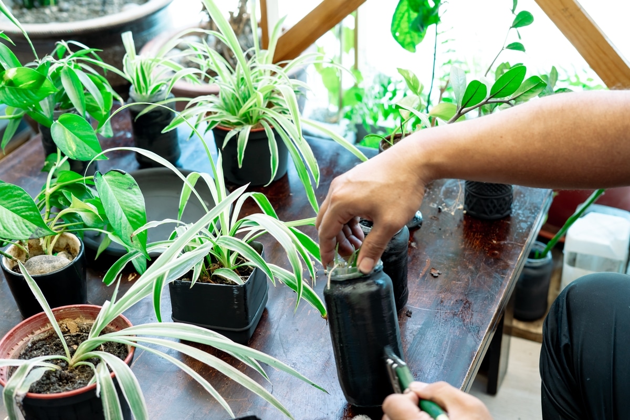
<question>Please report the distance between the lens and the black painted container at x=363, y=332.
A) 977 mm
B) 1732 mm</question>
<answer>A) 977 mm</answer>
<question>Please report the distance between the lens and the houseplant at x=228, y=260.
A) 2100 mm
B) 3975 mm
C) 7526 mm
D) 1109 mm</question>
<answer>D) 1109 mm</answer>
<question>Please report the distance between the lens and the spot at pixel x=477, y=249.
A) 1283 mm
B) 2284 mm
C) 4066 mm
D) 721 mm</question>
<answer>A) 1283 mm</answer>
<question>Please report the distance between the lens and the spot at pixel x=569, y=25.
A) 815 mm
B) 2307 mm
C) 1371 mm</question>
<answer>C) 1371 mm</answer>
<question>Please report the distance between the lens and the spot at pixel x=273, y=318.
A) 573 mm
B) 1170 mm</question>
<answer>B) 1170 mm</answer>
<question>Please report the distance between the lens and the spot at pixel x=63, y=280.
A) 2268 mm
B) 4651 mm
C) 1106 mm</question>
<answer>C) 1106 mm</answer>
